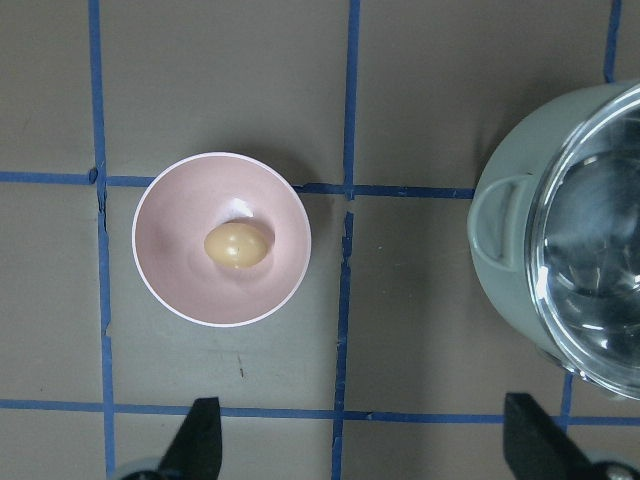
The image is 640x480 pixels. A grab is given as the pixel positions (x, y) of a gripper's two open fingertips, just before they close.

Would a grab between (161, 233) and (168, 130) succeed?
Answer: No

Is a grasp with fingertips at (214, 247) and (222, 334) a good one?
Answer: Yes

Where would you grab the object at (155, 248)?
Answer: [[165, 162], [226, 234]]

